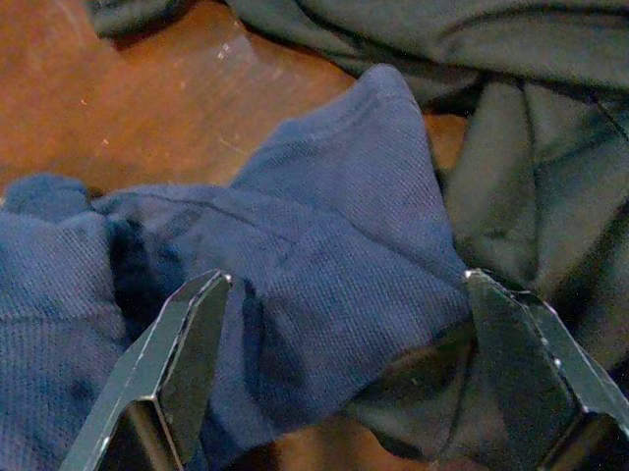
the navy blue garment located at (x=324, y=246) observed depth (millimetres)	114
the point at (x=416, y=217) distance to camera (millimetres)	118
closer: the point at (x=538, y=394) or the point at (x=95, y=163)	point at (x=538, y=394)
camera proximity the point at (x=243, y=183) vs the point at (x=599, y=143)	point at (x=599, y=143)
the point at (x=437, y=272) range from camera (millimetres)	112
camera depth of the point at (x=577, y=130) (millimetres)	123
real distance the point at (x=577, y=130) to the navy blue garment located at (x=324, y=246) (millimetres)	86
